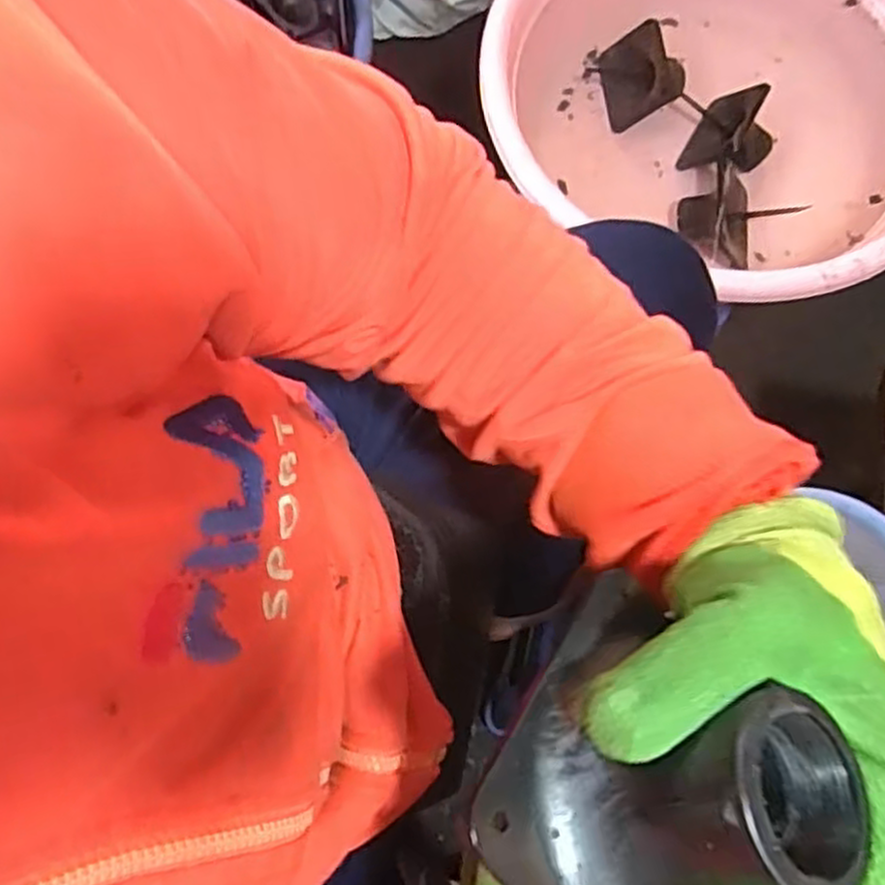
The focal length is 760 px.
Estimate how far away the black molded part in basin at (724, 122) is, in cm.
74.1
